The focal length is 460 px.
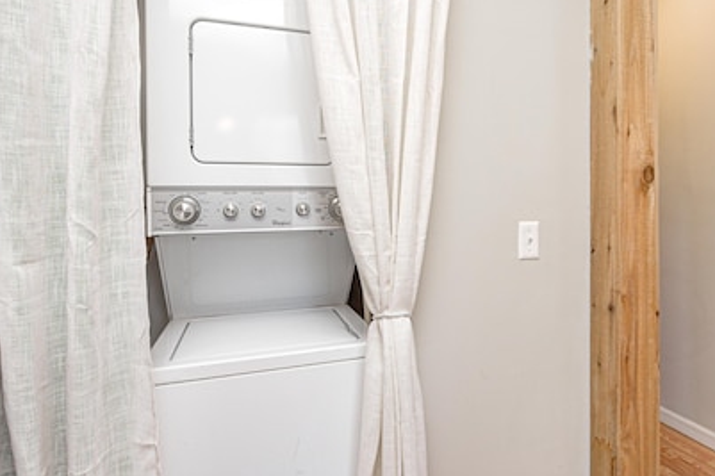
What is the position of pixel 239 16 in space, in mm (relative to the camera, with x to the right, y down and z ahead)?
(-303, -588, 1225)

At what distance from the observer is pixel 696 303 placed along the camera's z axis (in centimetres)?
228

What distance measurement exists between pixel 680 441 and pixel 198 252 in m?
2.57

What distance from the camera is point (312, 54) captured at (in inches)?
46.4

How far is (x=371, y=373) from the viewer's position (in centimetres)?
119

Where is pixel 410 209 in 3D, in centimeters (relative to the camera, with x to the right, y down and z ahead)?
(15, -8, 119)

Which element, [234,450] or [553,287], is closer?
[234,450]

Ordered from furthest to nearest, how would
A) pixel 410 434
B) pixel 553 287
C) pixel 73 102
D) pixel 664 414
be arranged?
pixel 664 414 → pixel 553 287 → pixel 410 434 → pixel 73 102

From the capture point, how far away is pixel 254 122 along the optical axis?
125 cm

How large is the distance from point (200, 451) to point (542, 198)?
3.78 feet

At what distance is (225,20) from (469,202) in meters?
0.83

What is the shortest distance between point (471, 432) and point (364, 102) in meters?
1.01

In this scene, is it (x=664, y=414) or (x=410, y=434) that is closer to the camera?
(x=410, y=434)

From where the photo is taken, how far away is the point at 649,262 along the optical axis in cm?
133

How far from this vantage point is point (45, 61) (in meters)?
1.03

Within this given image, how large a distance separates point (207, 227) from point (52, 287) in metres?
0.34

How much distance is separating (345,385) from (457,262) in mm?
462

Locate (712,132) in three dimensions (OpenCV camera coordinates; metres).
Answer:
(1.82, -0.54, 2.12)

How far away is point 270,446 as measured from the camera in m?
1.18

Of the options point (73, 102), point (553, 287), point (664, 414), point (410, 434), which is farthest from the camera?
point (664, 414)

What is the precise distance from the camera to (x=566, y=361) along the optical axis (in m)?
1.46

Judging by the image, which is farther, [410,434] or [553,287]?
[553,287]

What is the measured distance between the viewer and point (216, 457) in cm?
116
